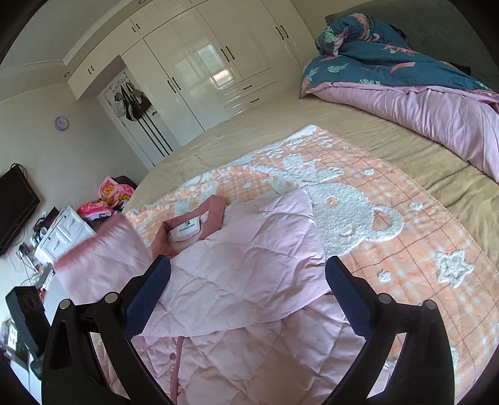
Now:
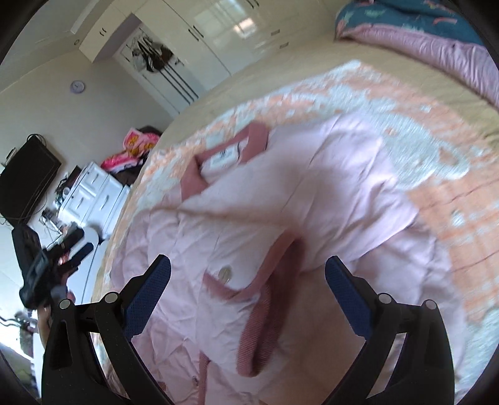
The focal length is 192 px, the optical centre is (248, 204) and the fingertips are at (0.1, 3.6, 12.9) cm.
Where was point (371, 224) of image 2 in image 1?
[293, 293]
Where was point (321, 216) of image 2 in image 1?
[255, 288]
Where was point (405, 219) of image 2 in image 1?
[324, 288]
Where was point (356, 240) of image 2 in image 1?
[281, 305]
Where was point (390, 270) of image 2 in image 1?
[309, 326]
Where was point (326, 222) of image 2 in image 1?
[258, 292]
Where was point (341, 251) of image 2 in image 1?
[269, 314]
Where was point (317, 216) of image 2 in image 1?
[252, 287]
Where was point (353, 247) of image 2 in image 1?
[278, 310]
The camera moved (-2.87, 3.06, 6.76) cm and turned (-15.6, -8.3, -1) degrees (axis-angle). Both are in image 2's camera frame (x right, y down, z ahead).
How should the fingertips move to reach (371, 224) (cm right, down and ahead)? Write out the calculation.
Same point in image 1: (293, 293)
Lens distortion: too large to triangulate
Depth ≈ 14.9 cm
Right of the camera ≈ 11.3 cm
Down from the camera ≈ 1.8 cm
From the fingertips = (right, down, depth) − fingertips = (11.3, 1.8, 14.9) − (0.1, 3.6, 12.9) = (11.2, -1.8, 2.0) cm
Between the fingers? no
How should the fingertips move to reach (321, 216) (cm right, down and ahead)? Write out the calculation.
Same point in image 1: (255, 288)
Lens distortion: too large to triangulate
Depth ≈ 17.7 cm
Right of the camera ≈ 7.1 cm
Down from the camera ≈ 1.2 cm
From the fingertips = (right, down, depth) − fingertips = (7.1, 1.2, 17.7) − (0.1, 3.6, 12.9) = (7.0, -2.4, 4.8) cm
Between the fingers? no
